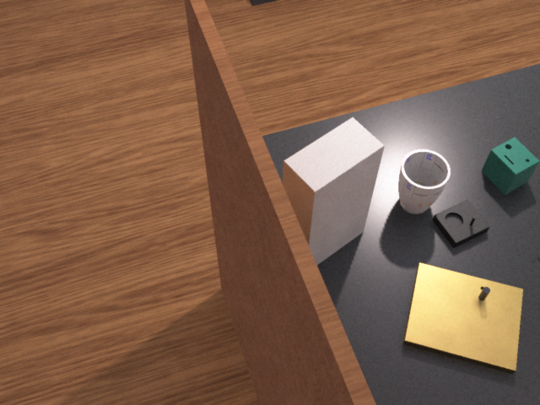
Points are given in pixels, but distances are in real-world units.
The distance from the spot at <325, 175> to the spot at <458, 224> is 36.3 centimeters.
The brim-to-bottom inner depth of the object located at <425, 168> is 10.2 centimeters.
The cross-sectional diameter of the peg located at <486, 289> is 1.2 centimeters.
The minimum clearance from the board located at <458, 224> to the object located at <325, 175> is 13.1 centimeters.
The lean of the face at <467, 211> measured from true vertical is 90 deg.
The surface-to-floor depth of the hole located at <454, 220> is 0.7 centimeters.
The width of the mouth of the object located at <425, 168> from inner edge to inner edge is 7.6 centimeters.
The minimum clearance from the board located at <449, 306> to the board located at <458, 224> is 5.6 centimeters.
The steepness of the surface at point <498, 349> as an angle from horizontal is 0 deg.
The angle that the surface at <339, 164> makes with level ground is 0 deg.
